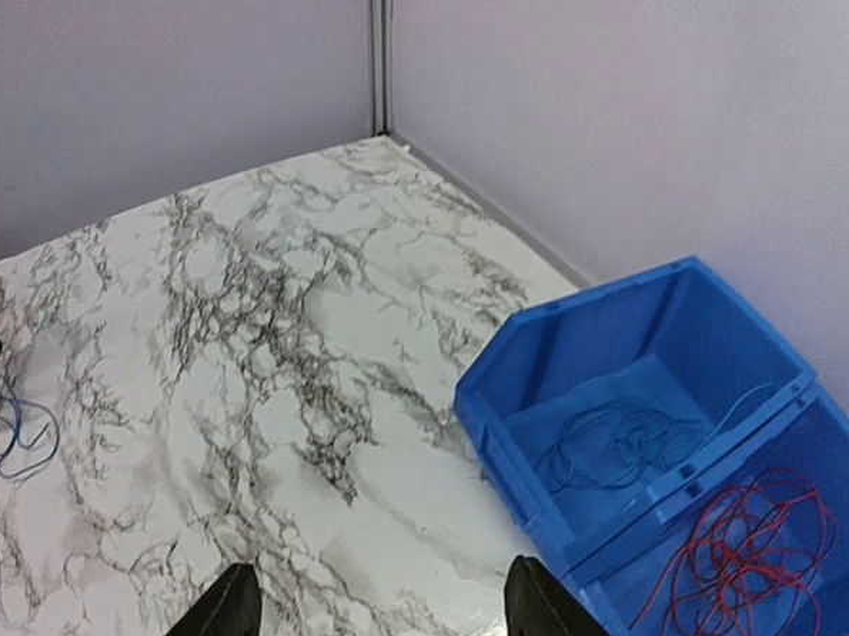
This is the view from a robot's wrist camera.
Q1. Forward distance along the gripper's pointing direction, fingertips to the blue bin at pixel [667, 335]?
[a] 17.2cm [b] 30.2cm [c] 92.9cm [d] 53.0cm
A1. b

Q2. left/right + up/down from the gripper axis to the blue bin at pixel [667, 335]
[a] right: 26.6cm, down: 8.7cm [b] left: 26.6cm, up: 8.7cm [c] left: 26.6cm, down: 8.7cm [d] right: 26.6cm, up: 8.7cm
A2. a

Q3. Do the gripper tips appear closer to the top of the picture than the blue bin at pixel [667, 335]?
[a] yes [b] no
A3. b

